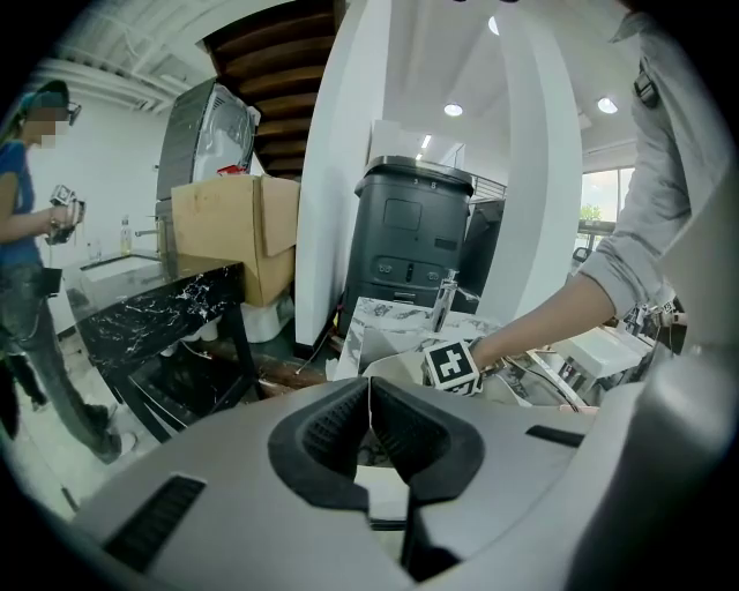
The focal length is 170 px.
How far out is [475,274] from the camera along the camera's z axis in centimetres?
101.4

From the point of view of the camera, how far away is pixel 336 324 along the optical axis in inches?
39.61

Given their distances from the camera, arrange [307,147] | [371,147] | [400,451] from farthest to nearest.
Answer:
[371,147]
[307,147]
[400,451]

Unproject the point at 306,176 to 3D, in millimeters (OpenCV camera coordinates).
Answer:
(-263, -484, 628)

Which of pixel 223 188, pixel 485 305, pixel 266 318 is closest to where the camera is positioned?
pixel 223 188

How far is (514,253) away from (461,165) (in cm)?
603.5

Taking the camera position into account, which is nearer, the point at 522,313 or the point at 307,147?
the point at 522,313

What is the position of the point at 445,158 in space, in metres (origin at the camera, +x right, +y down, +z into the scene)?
(2.371, -4.183, 4.447)

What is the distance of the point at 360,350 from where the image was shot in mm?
289

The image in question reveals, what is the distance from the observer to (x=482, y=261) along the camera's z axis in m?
0.961

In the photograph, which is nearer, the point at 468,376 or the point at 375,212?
the point at 468,376

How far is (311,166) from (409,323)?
2.365ft

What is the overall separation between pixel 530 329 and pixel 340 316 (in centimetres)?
87.1

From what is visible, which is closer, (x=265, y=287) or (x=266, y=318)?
(x=265, y=287)

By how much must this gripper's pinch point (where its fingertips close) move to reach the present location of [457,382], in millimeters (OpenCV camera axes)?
(118, 77, 107)

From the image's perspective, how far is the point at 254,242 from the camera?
512mm

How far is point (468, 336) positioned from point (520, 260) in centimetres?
36.7

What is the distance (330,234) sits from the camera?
2.878 feet

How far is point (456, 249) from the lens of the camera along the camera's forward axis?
80.4cm

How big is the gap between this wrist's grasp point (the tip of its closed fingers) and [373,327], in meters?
0.345

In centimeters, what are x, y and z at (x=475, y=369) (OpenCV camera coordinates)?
(15.5, 11.5, 22.0)

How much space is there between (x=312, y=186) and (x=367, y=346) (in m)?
0.658

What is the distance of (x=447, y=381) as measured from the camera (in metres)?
0.223

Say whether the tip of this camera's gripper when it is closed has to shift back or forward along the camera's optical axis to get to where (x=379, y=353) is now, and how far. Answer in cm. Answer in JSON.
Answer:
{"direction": "forward", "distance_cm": 35.1}

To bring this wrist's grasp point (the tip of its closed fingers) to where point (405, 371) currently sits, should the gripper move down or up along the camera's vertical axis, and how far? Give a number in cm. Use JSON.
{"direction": "down", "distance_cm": 15.9}

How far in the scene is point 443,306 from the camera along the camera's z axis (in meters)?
0.443

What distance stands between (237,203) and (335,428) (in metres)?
0.658
